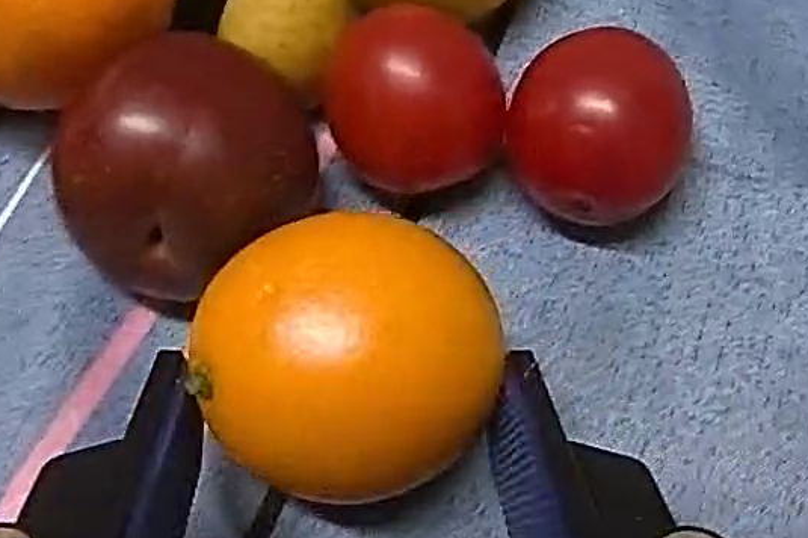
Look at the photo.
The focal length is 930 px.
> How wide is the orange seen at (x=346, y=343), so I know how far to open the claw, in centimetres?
3.7
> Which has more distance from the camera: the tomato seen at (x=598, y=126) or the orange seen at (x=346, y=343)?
tomato
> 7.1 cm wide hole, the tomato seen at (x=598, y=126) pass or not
Yes.
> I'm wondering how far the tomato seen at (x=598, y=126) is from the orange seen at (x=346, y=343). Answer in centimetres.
5.7
